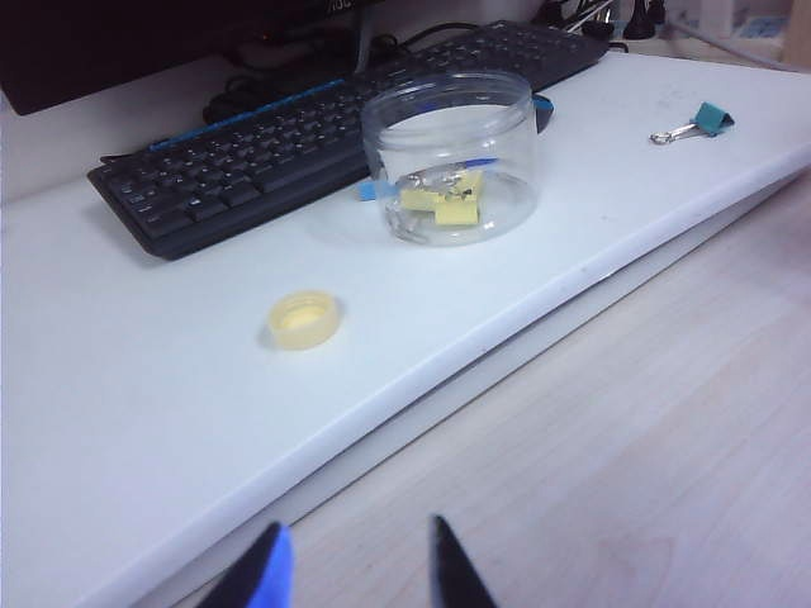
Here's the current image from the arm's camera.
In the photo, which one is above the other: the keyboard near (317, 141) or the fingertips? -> The keyboard near (317, 141).
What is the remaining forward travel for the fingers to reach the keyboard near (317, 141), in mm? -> 374 millimetres.
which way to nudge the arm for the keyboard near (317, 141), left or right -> Left.
